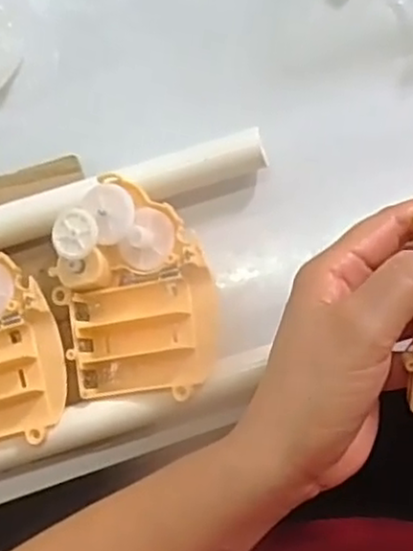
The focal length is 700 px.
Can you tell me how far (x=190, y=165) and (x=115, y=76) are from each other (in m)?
0.08

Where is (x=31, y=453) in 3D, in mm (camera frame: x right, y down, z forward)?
(-83, 84, 328)

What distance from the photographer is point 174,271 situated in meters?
0.32

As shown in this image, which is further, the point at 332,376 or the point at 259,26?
the point at 259,26

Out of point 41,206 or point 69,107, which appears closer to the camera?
point 41,206

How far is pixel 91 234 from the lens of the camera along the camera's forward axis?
0.32 m

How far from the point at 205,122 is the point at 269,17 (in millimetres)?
63

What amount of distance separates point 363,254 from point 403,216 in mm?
23

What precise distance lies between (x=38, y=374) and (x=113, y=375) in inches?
1.37

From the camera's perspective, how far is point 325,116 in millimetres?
388

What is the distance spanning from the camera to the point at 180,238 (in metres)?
0.33

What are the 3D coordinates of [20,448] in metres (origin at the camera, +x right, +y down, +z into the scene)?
(-0.087, 0.082, 0.327)

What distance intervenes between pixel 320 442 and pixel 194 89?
0.22 meters

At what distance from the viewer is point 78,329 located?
330mm

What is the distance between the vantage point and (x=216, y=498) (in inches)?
9.93

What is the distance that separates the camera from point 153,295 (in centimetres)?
33.4

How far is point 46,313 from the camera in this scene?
336mm

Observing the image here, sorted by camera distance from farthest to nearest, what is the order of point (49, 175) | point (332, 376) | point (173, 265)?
point (49, 175)
point (173, 265)
point (332, 376)

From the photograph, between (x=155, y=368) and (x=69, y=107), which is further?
(x=69, y=107)

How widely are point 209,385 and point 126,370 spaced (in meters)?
0.04

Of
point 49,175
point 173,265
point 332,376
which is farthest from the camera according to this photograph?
point 49,175

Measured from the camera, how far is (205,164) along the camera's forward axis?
344 mm

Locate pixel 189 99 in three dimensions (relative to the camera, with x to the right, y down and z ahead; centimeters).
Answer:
(-0.9, -9.5, 39.6)
